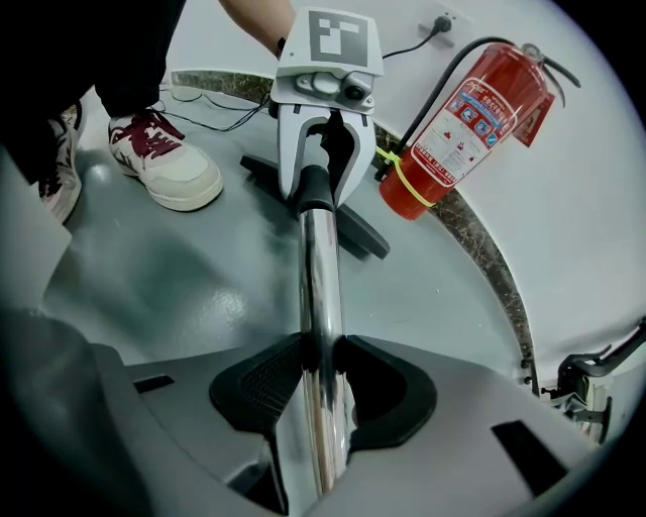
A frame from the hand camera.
(1) How far are the thin shiny wand at pixel (321,273) and the spot at pixel (279,375) from each other in cm? Roughly is fine.
Solution: 7 cm.
(2) Depth to the thin shiny wand at pixel (321,273), please. Measure in cm. Roughly is fine.
Solution: 11 cm.
(3) Find the depth of the spot at pixel (421,177). Measure in cm. Roughly is fine.
Solution: 25 cm.
(4) Which would the camera see as farther away: the spot at pixel (301,399) or the spot at pixel (295,127)?
Solution: The spot at pixel (301,399).
(5) Find the depth of the spot at pixel (279,375). Measure in cm. Roughly is fine.
Solution: 8 cm.
(6) Which one is deeper in the image, the spot at pixel (408,201) or the spot at pixel (322,378)?
Solution: The spot at pixel (408,201).
(7) The spot at pixel (397,235) is how far from the camera in cm? Roughly is fine.
Solution: 30 cm.
